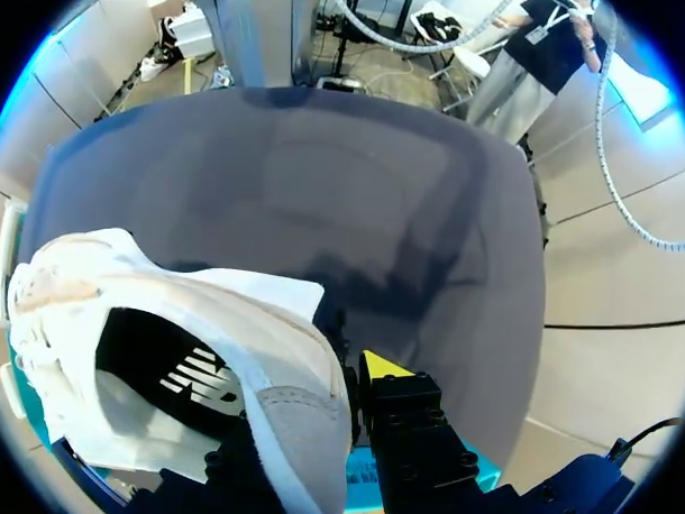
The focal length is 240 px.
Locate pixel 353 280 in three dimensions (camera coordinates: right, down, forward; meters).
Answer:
(0.015, 0.032, 0.331)

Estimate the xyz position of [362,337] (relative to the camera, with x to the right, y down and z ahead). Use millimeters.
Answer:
(27, 112, 318)

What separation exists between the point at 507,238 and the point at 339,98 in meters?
0.43

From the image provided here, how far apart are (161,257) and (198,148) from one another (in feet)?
0.66

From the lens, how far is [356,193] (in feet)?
1.17

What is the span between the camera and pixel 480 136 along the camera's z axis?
431 millimetres

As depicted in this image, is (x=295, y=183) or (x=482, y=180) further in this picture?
(x=482, y=180)

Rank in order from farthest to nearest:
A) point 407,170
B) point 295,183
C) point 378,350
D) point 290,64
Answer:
1. point 290,64
2. point 407,170
3. point 295,183
4. point 378,350

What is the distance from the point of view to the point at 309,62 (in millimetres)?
669

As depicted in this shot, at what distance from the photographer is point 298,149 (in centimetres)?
35.7

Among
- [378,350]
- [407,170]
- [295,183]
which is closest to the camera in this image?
[378,350]

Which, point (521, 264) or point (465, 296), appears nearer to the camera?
point (465, 296)

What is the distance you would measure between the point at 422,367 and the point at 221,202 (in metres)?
0.40

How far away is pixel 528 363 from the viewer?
348 millimetres

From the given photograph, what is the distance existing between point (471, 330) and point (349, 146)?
1.214ft

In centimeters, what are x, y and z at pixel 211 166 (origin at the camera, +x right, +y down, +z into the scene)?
(-21.7, -15.1, 33.2)

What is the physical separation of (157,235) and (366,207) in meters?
0.34

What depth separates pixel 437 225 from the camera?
36.6cm

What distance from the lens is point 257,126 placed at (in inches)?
14.04

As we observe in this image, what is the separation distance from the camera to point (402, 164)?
0.38 meters

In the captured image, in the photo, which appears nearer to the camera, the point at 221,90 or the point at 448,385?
the point at 448,385

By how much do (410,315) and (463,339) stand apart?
0.358ft

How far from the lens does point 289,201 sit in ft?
1.11
